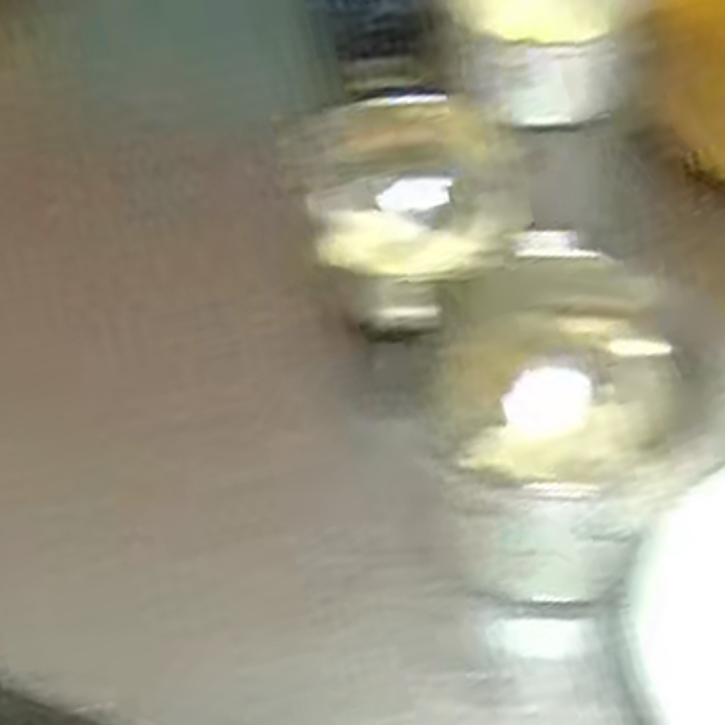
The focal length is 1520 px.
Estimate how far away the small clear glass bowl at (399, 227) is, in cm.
78.1
